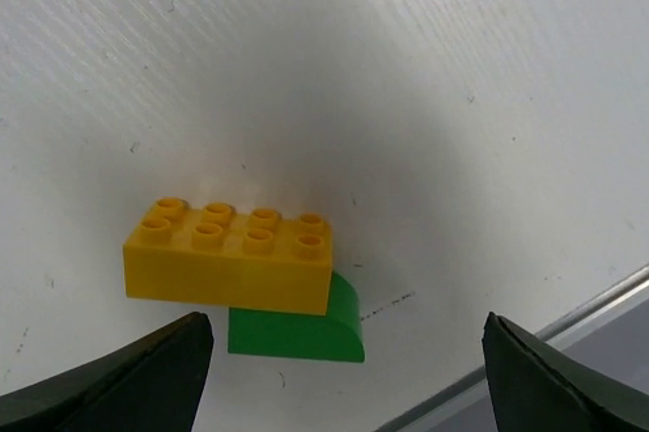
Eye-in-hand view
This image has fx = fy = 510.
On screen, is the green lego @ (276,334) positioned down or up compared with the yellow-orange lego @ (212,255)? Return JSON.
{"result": "down"}
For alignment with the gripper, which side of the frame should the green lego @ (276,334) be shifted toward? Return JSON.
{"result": "right"}
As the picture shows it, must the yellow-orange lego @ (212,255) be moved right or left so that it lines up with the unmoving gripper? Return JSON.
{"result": "right"}
